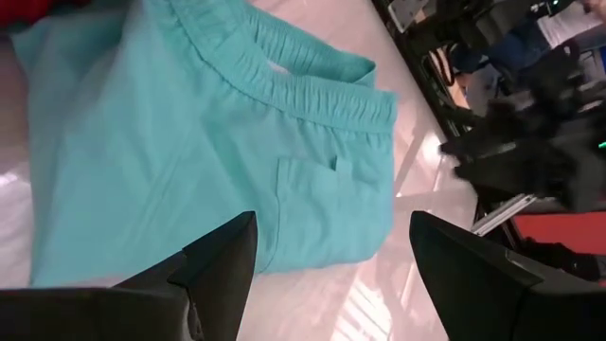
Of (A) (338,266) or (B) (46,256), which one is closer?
(B) (46,256)

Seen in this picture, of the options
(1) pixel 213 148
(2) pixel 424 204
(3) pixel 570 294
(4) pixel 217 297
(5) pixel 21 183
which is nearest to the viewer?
(3) pixel 570 294

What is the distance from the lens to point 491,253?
0.236ft

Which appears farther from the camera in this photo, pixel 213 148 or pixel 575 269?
pixel 575 269

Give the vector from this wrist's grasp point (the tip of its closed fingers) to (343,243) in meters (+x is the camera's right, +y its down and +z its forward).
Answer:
(0.026, 0.047, 0.181)

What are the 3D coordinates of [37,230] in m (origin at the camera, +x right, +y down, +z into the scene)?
(-0.156, 0.033, 0.176)

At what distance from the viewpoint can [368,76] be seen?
349 mm

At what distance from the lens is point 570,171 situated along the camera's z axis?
0.861 feet

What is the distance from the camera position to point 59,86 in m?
0.196

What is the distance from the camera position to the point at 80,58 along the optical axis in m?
0.207

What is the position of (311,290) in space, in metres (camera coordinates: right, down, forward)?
(0.007, 0.119, 0.314)

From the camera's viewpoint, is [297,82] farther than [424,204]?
No

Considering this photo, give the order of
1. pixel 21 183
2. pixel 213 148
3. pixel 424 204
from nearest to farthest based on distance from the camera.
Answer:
pixel 21 183 < pixel 213 148 < pixel 424 204

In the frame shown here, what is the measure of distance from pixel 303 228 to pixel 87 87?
0.190 m

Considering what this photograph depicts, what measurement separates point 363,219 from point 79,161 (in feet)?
0.799

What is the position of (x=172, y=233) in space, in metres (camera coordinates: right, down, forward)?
(-0.100, 0.044, 0.229)

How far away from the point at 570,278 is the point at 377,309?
35.2 centimetres

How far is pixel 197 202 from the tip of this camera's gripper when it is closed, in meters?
0.168

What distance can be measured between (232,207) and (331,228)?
9.2 cm

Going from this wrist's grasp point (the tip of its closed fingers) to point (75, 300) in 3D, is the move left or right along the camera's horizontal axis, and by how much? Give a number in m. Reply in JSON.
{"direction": "left", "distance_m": 0.037}

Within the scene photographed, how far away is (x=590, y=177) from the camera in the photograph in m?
0.256

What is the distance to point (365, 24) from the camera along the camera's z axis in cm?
50.2

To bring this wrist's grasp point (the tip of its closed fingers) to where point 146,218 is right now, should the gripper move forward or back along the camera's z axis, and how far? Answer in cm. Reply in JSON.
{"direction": "forward", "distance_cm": 10.9}

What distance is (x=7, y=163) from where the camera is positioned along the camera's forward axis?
17.3 cm

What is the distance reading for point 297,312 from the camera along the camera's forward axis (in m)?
0.296

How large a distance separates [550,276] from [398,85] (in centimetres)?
52.2

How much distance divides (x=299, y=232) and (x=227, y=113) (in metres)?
0.122
